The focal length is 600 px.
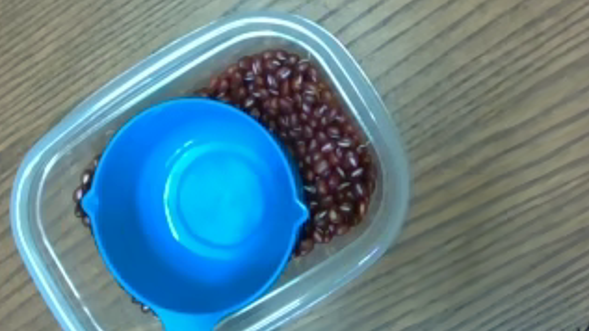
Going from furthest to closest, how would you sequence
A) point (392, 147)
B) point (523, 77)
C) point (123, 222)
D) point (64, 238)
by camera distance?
point (523, 77) > point (64, 238) > point (123, 222) > point (392, 147)

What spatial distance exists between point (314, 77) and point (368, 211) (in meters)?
0.062

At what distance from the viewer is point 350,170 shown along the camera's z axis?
26.0 cm

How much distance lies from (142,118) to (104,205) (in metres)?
0.041

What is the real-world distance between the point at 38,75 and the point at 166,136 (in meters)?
0.108

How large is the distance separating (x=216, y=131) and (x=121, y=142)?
0.040 meters

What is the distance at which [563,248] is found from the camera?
304 mm

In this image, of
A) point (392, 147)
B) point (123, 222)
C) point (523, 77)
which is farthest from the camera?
point (523, 77)

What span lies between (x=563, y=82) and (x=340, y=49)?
0.129 m

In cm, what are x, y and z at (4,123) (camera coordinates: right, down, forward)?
(-16.0, -2.3, 32.3)

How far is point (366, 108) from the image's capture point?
0.776 ft

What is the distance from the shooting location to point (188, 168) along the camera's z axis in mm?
272

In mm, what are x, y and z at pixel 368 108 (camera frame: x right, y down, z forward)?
(28, -22, 236)

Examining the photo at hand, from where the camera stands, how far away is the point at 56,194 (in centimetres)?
26.0

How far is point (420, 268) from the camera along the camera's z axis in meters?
0.310

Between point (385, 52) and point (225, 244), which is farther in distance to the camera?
point (385, 52)

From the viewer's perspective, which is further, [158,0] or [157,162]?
[158,0]

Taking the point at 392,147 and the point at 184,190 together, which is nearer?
the point at 392,147

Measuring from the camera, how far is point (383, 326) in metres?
0.313

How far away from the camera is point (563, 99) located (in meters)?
0.300

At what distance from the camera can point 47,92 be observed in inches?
12.60

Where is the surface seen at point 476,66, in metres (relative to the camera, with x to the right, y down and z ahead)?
(0.090, -0.050, 0.302)

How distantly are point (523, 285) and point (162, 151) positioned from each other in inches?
7.42
